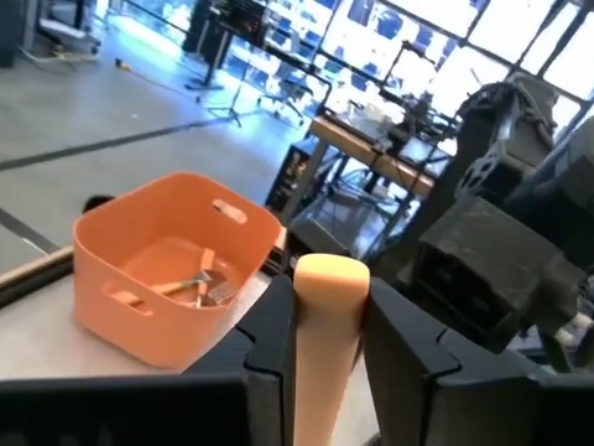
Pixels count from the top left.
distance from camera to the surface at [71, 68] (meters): 3.56
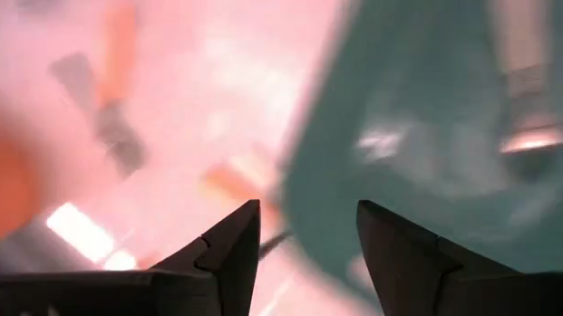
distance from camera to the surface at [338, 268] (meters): 0.31
